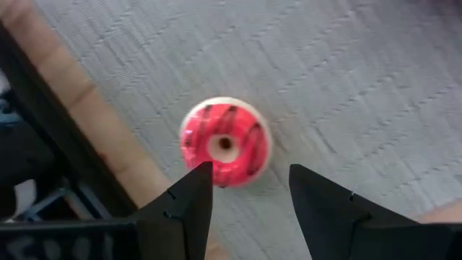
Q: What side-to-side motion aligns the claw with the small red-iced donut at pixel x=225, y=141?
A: Approximately 14mm left.
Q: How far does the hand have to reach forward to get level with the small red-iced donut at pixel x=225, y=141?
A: Estimated 22mm.
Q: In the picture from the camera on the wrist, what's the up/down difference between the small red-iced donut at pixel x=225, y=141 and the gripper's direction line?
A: 7mm up in the wrist view.
